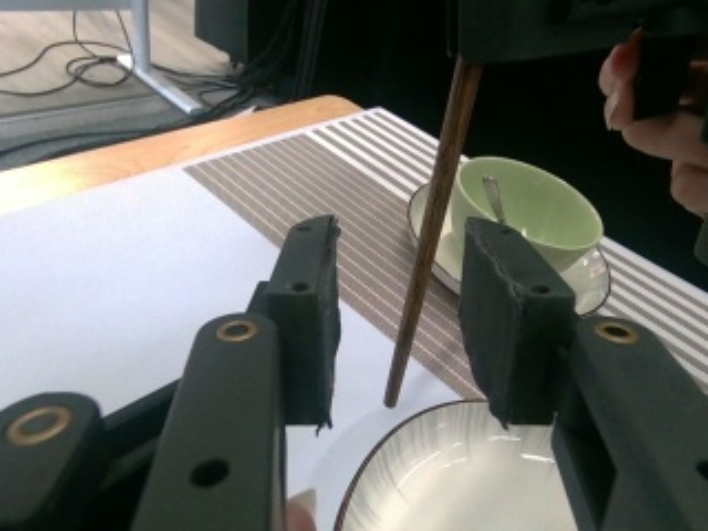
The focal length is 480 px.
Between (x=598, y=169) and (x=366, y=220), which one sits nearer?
(x=366, y=220)

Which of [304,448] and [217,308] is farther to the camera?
[217,308]

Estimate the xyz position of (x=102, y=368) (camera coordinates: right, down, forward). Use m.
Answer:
(-0.140, 0.057, 0.269)

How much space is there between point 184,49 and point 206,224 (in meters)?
2.197

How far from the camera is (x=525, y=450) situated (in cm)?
26.3

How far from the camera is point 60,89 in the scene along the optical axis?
1.733 m

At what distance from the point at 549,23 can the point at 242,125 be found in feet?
1.628

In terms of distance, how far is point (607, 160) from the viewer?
115.9 centimetres

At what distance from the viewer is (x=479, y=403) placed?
25.7cm

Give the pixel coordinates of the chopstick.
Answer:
[432, 222]

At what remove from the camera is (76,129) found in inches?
61.88

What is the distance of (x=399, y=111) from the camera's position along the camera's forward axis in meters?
1.595

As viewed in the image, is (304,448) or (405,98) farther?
(405,98)

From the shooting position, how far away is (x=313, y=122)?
1.931ft

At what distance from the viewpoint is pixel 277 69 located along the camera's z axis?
1.835 m

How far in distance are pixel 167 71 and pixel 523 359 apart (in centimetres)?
227.0

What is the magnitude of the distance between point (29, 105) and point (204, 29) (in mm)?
765

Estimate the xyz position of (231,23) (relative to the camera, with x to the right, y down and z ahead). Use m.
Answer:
(-0.463, -0.917, 1.811)
